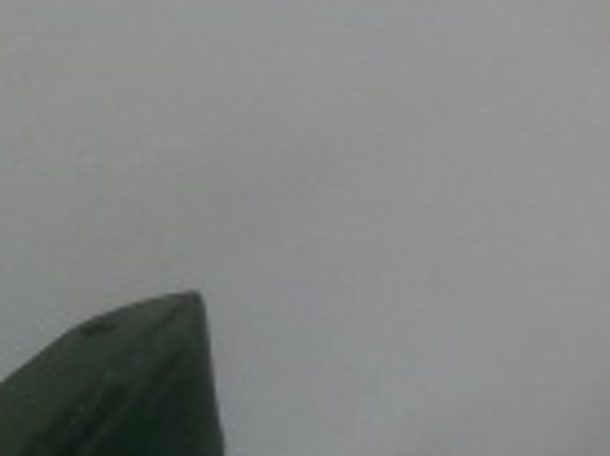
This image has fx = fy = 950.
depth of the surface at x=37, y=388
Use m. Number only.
0.081
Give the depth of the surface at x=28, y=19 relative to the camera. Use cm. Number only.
20.4
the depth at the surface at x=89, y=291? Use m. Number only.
0.161
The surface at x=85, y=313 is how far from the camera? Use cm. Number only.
15.8
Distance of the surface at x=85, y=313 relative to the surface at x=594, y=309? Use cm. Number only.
8.1
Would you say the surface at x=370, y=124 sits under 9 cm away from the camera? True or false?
false
